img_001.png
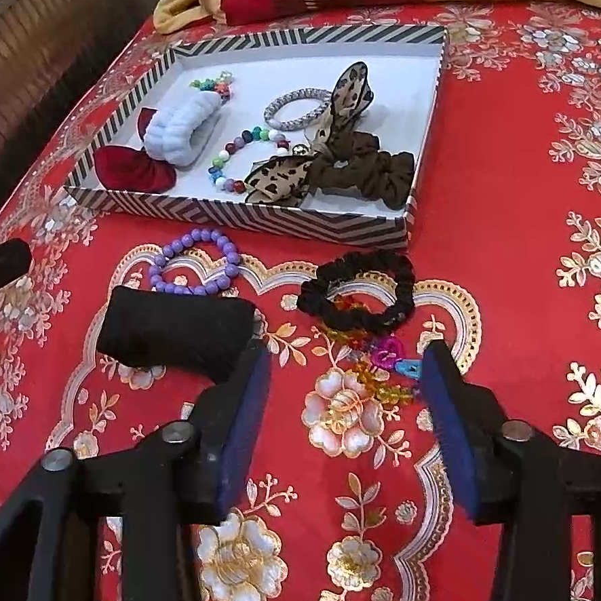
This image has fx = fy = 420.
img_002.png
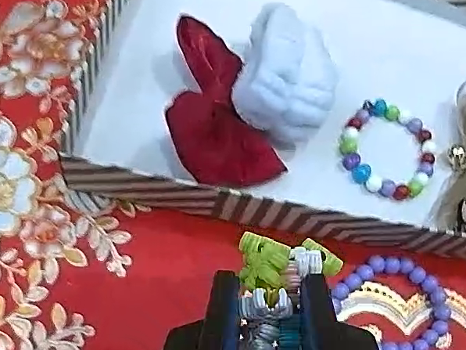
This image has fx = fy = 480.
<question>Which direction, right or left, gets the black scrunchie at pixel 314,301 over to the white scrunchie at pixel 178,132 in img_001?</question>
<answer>left</answer>
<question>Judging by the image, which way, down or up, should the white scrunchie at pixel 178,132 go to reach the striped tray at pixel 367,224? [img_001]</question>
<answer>down</answer>
